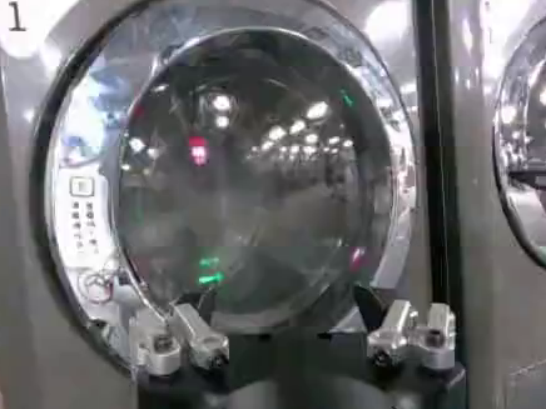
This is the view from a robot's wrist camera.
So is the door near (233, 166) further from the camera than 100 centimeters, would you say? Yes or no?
no
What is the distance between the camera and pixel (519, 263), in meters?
0.846 meters
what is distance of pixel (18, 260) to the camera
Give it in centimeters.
46.5 centimeters
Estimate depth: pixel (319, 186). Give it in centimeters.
64.8 centimeters
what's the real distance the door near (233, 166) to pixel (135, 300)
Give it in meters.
0.232 meters
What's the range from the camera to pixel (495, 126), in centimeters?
78.1 centimeters
